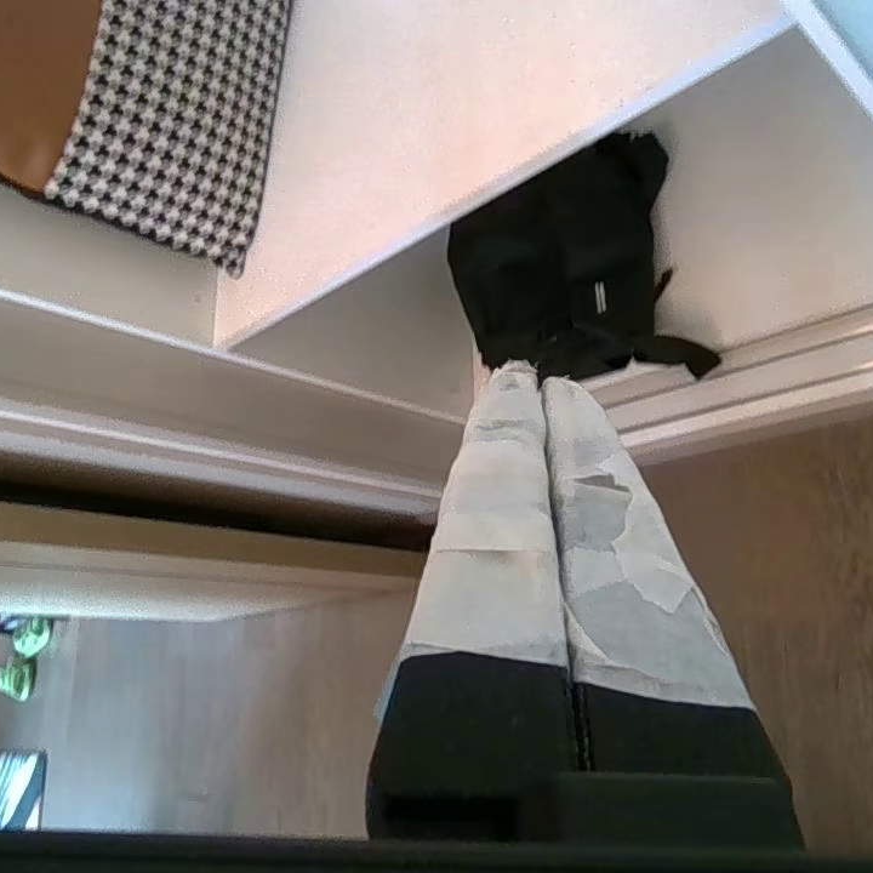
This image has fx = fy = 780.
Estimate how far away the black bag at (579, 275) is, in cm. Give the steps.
Real span ≈ 29.0 cm
Endpoints: (463, 305), (653, 257)
Span in the image = √((653 - 463)² + (305 - 257)²) = 196 px
Depth = focal length × real span / span in the image = 780 × 29.0 / 196 = 115.4 cm
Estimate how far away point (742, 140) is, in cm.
102.3
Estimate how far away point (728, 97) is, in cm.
105.0
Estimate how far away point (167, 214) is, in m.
0.873
